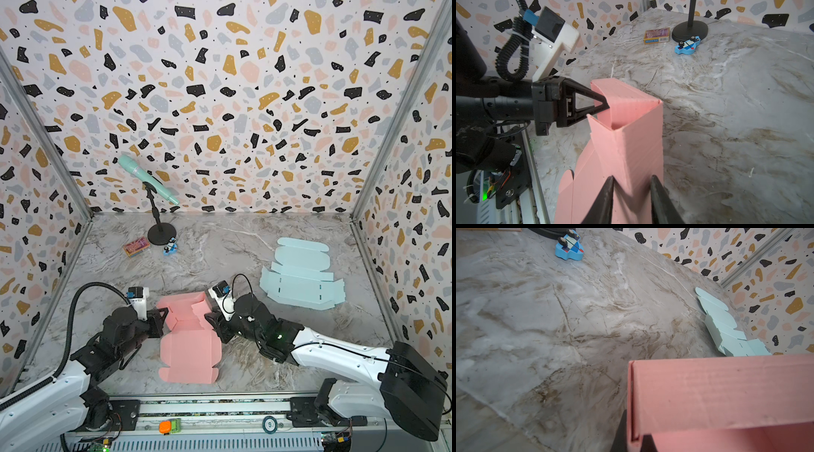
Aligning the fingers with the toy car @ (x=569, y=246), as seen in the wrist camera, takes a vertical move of 14cm up.
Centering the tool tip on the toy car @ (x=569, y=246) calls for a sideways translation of 12cm left.
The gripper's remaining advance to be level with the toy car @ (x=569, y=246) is 24cm.
